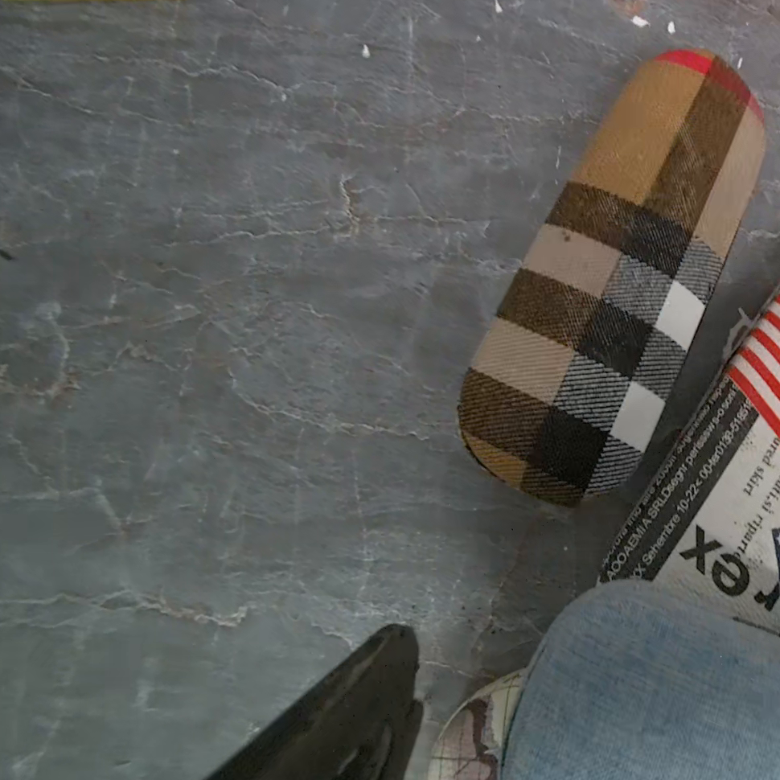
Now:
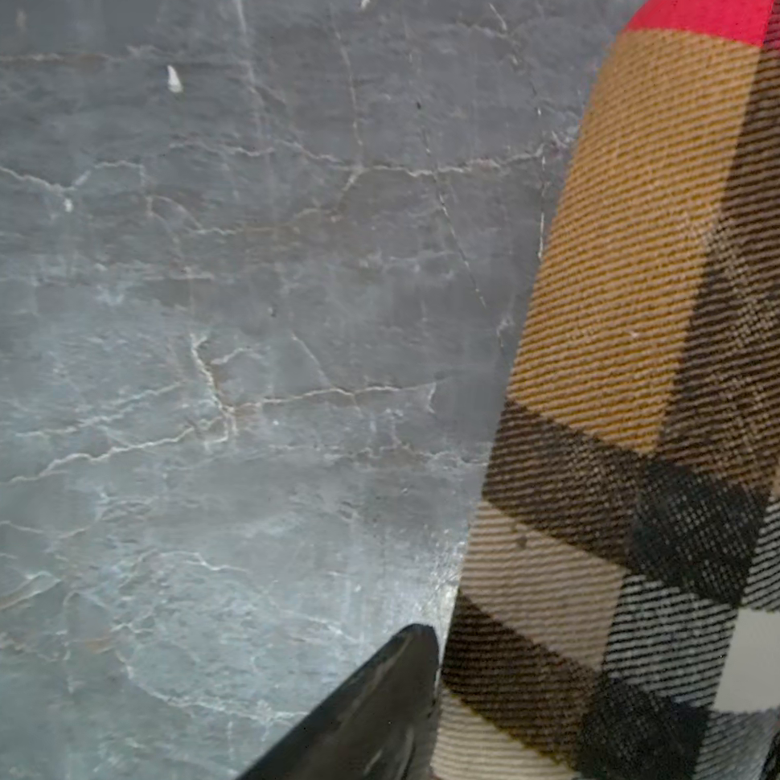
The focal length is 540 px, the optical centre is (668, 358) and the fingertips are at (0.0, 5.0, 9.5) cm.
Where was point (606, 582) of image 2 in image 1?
[610, 257]
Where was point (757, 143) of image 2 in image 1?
[701, 104]
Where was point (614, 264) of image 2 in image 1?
[634, 131]
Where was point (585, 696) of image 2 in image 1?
[589, 311]
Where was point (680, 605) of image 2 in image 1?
[645, 271]
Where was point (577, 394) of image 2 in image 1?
[609, 178]
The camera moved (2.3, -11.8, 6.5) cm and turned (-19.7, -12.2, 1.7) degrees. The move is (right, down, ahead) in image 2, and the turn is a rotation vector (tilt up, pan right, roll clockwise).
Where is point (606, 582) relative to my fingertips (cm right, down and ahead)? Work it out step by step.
Same point in image 1: (610, 257)
Lens distortion: small
Corrected for the turn = (610, 257) rotated by (19.7, 12.2, -1.7) degrees = (720, 42)
Parallax in y = 42 − 582 = -540 px
Pixels from centre = 42 − 358 = -316 px
Depth = (focal length × move down − pixels from centre × move ahead) / parallax = (540 × (-11.8) − (-316) × 6.5) / (-540) = (-6372 − (-2054)) / (-540) = -4318 / (-540) = 8.0 cm
Right of the camera ≈ -0.9 cm
Down from the camera ≈ 3.1 cm
From the fingertips = (right, down, depth) − fingertips = (-0.9, 3.1, 8.0) − (0.0, 5.0, 9.5) = (-0.9, -1.9, -1.5) cm
Between the fingers? no
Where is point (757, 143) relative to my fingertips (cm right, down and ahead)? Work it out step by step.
Same point in image 1: (701, 104)
Lens distortion: small, but non-square pixels can throw off triangulation
Depth by eye ≈ 7.7 cm
Right of the camera ≈ 1.3 cm
Down from the camera ≈ -2.8 cm
From the fingertips = (right, down, depth) − fingertips = (1.3, -2.8, 7.7) − (0.0, 5.0, 9.5) = (1.3, -7.8, -1.8) cm
Between the fingers? no
